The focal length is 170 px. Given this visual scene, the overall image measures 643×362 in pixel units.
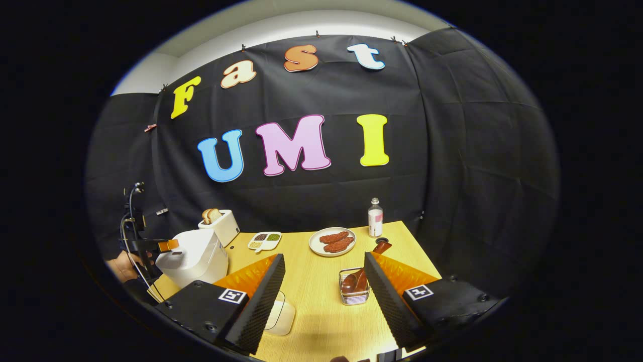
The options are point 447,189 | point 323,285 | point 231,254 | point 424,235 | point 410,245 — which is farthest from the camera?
point 424,235

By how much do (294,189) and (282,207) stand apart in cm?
13.9

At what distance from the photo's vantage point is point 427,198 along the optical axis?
0.847 meters

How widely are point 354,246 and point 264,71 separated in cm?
111.9

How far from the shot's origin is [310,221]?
0.896 m

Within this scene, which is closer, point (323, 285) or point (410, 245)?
point (323, 285)

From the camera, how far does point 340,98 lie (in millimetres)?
709

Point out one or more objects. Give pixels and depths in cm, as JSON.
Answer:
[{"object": "table", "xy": [321, 301], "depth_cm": 34.4}]

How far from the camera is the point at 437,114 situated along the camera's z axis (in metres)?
0.643

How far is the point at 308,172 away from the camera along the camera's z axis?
32.10 inches

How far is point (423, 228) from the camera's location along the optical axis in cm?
87.5

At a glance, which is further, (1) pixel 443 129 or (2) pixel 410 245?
(1) pixel 443 129

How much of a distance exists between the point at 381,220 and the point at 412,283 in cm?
57.8

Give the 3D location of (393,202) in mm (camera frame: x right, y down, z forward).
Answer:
(416, 114, 866)

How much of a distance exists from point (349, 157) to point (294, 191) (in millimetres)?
355

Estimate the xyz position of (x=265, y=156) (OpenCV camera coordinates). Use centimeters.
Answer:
(-29.5, -16.9, 79.0)

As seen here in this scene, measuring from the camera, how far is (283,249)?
2.131 feet

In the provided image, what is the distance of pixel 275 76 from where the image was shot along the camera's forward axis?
2.156ft
